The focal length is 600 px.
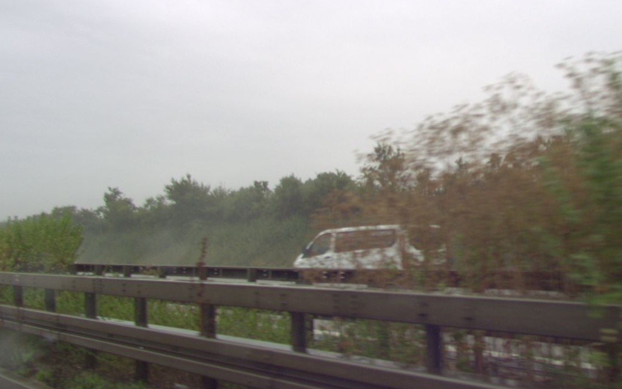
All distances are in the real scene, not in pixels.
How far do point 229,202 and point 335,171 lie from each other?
12.7m

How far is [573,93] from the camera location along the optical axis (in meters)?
4.06

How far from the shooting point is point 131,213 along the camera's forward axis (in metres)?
68.8

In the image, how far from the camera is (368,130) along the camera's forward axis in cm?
490

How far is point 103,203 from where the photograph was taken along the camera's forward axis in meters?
76.0

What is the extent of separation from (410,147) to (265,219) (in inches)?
1767

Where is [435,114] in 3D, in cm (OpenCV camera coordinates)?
(89, -55, 423)

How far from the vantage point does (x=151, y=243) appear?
199 ft

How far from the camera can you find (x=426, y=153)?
4.64 m

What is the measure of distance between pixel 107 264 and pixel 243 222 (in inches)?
1509

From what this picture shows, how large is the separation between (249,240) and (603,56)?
4556cm

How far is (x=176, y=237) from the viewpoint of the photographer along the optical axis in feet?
188

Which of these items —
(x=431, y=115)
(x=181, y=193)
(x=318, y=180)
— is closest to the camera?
(x=431, y=115)

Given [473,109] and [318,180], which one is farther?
[318,180]

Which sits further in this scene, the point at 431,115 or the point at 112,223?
the point at 112,223

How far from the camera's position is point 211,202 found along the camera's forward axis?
54172mm

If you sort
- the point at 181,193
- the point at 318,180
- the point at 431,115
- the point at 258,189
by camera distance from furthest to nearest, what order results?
the point at 181,193 → the point at 258,189 → the point at 318,180 → the point at 431,115

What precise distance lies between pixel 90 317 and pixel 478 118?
7125 millimetres

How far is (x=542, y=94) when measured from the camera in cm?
412

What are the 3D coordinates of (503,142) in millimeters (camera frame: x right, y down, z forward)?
(1396, -367, 4219)

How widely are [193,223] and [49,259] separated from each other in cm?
4387

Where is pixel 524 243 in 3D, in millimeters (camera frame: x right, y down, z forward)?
(1637, 360, 4398)
